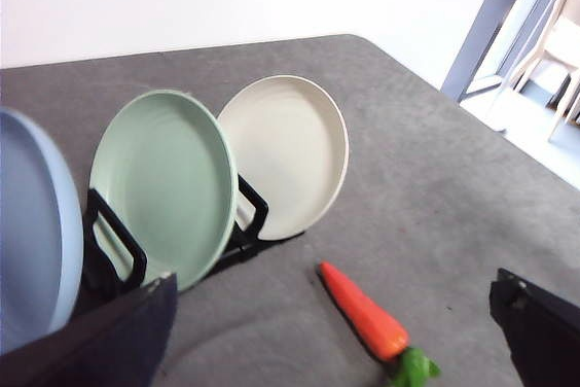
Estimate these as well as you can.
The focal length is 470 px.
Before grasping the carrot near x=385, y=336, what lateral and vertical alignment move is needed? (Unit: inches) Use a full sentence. To center the carrot near x=385, y=336 on the tool axis, the gripper moves 2.0 in to the right and 9.2 in down.
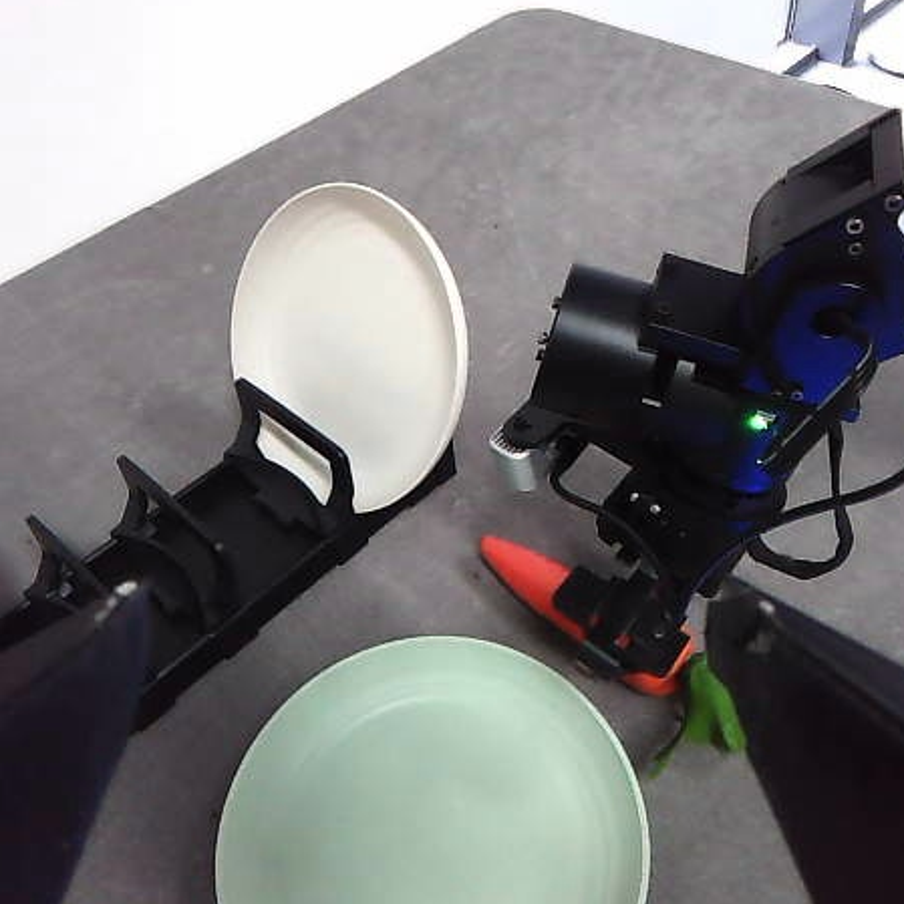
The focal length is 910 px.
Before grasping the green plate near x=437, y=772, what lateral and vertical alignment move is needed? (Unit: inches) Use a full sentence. To center the green plate near x=437, y=772 on the tool axis, the gripper moves 0.1 in to the right and 10.0 in down.
